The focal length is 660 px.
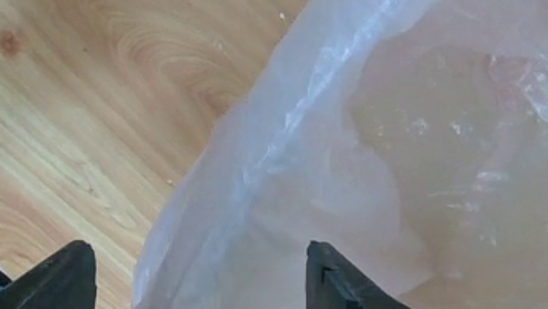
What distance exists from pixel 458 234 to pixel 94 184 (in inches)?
8.44

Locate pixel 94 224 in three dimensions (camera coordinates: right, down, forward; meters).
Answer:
(-0.113, 0.044, 0.405)

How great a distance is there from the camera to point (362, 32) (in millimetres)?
127

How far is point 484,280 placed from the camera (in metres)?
0.352

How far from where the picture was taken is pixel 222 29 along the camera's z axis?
1.267 feet

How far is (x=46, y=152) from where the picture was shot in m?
0.394

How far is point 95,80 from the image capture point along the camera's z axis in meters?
0.387

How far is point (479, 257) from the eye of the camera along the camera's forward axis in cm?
35.2

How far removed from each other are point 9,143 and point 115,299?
119 millimetres

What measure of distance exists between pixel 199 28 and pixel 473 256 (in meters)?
0.198

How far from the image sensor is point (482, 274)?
35.3cm

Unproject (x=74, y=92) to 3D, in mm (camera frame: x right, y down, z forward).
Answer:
(-120, -37, 387)

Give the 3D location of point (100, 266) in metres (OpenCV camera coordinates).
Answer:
(-0.111, 0.072, 0.411)

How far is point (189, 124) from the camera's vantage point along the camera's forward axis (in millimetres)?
396

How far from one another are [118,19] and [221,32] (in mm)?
60

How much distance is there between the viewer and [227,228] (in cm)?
13.7
